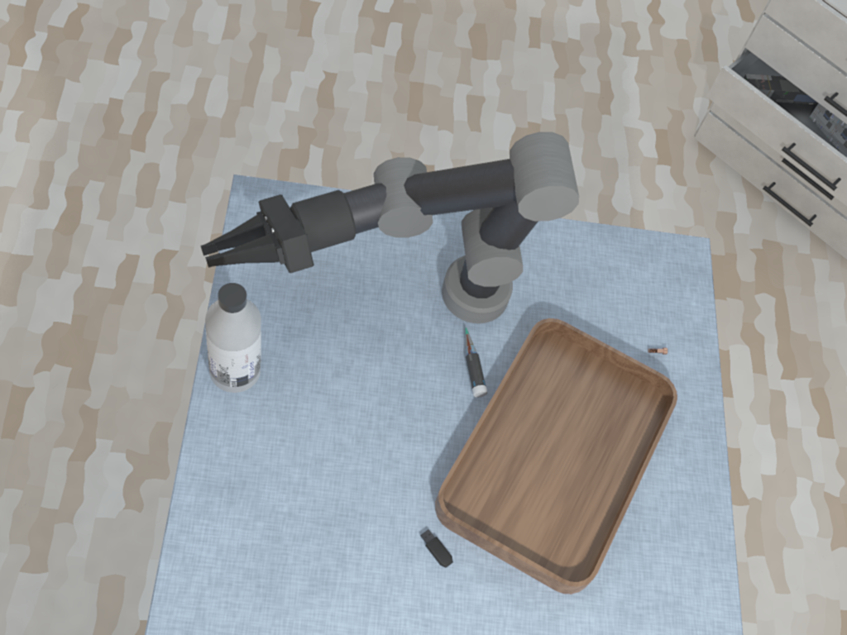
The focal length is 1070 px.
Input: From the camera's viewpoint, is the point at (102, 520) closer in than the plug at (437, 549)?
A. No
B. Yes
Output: A
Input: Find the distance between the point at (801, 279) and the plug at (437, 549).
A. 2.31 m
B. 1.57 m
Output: B
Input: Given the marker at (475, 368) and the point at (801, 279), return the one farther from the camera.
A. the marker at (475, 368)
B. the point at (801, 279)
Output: B
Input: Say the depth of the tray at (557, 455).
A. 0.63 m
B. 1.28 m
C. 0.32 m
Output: B
